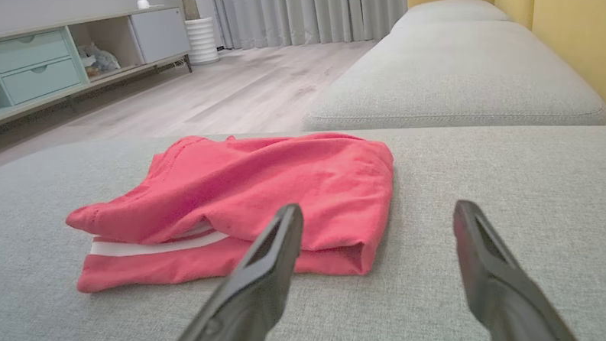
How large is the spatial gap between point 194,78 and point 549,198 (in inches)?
116.97

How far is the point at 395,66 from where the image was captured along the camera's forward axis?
81.5 cm

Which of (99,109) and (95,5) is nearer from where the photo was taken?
(99,109)

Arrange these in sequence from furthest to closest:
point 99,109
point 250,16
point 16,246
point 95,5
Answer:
point 250,16
point 95,5
point 99,109
point 16,246

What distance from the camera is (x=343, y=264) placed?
0.24 m

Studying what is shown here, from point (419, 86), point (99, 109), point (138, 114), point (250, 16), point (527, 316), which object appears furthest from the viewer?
point (250, 16)

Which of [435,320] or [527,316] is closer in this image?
[527,316]

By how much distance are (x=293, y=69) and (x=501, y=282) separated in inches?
111.48

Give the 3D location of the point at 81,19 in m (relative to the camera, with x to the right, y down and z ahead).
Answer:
(-1.234, -0.851, 2.375)

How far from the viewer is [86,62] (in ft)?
8.39

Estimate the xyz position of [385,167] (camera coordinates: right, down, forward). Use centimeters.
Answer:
(6.5, -0.2, 29.1)

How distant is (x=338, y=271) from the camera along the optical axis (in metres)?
0.23

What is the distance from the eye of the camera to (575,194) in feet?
0.84

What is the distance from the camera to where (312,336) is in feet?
0.67

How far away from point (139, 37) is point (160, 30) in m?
0.21

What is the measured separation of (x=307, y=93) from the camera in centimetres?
215.7

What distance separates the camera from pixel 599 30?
0.69 meters

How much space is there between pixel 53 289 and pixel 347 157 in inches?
8.86

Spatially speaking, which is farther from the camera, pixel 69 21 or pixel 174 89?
pixel 174 89

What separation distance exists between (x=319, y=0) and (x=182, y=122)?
7.583 ft

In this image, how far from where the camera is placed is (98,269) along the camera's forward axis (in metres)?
0.28

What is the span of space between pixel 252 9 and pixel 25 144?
8.364 ft

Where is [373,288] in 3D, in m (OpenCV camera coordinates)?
(0.042, 0.071, 0.220)
